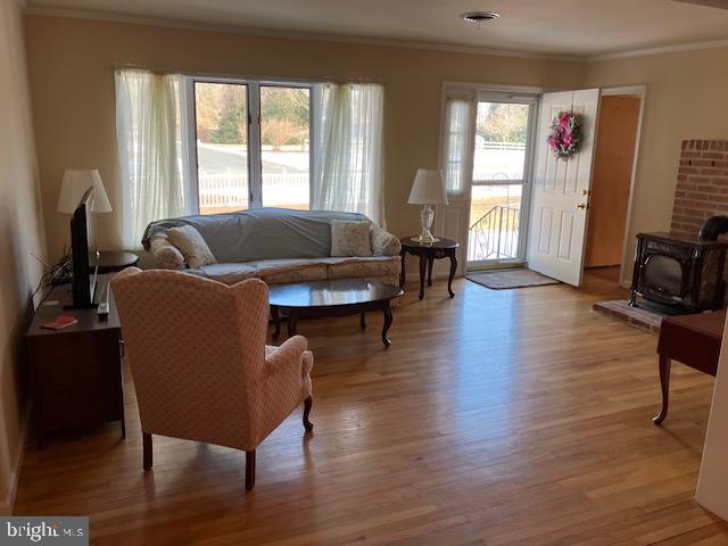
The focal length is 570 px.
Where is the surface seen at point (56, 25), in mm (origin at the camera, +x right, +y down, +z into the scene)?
(-2494, -2005, 4621)

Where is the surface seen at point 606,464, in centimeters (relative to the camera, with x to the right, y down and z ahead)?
(123, 97, 289)

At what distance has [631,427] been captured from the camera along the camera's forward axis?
3.28 metres

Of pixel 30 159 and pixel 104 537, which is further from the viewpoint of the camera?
pixel 30 159

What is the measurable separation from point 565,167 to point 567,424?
383 cm

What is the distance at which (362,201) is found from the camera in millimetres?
5934

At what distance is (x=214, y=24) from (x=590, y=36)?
3.45 metres

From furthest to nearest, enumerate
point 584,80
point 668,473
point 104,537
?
point 584,80 → point 668,473 → point 104,537

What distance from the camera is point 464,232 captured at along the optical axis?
6633mm

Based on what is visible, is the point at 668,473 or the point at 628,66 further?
the point at 628,66

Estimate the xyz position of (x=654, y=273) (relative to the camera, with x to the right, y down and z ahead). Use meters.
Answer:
(2.66, 0.01, 5.23)

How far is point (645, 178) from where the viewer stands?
597 cm

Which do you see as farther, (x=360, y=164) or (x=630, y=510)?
(x=360, y=164)

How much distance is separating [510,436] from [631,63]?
4.74 m

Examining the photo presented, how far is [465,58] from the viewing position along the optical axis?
20.1 feet

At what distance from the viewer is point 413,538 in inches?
91.2

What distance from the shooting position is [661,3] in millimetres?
3949

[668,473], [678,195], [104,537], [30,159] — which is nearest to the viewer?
[104,537]

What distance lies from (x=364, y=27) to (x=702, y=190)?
3456mm

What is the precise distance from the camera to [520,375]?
3.96m

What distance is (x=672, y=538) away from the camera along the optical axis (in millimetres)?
2369

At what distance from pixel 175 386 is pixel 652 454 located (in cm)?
244

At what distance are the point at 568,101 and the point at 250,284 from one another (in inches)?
202
